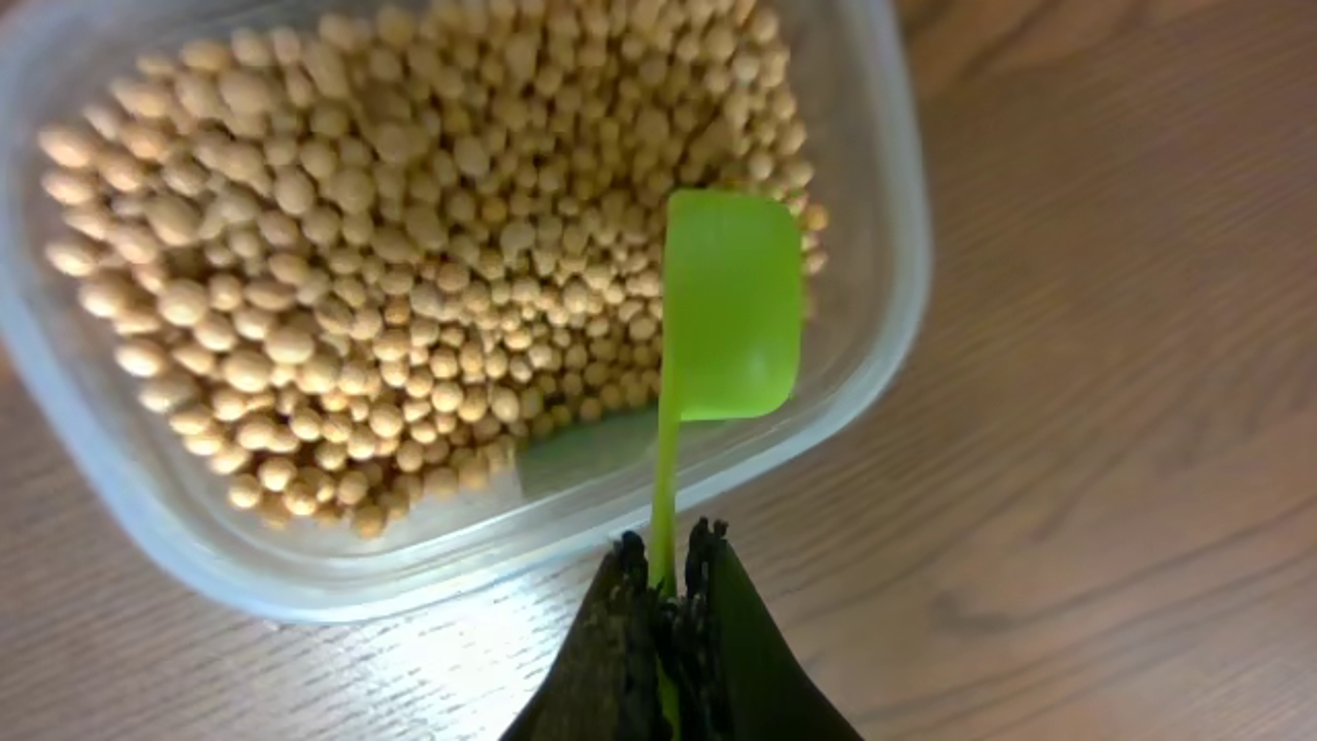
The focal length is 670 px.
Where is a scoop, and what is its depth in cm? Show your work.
Location: (733, 285)
Edges: (662, 392), (787, 398)
Size in pixels = sqrt((787 - 662)^2 + (398 - 392)^2) = 125 px
Physical size: about 2.2 cm
Depth = focal length * physical size / size in pixels = 670 * 2.2 / 125 = 11.8 cm
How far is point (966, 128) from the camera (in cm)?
21.8
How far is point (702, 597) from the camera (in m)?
0.08
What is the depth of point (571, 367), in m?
0.15
